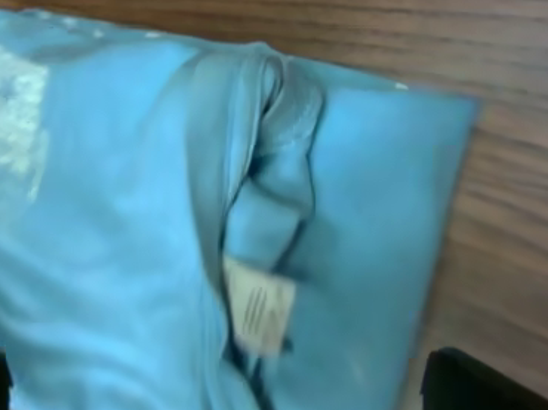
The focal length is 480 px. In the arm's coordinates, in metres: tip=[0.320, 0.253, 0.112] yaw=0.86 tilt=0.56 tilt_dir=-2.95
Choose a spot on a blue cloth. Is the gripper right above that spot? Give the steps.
Blue cloth: pixel (162, 151)
Going straight down, the gripper lands at: (327, 269)
Gap right in the image ~ -0.072 m
Gap up in the image ~ 0.044 m
Image right, in the arm's axes = (cos(yaw), sin(yaw)) = (cos(0.86), sin(0.86)) = (0.652, 0.758)
Image up, in the arm's axes = (-sin(yaw), cos(yaw)) = (-0.758, 0.652)
Move = gap right * image right + gap up * image up = -0.072 * (0.652, 0.758) + 0.044 * (-0.758, 0.652) = (-0.080, -0.026) m
New position = tip + move = (0.320, 0.253) + (-0.080, -0.026) = (0.240, 0.227) m
Distance to move = sqrt((-0.080)**2 + (-0.026)**2) = 0.084 m
Lined up (within 0.02 m)? 0.084 >= 0.02, so no
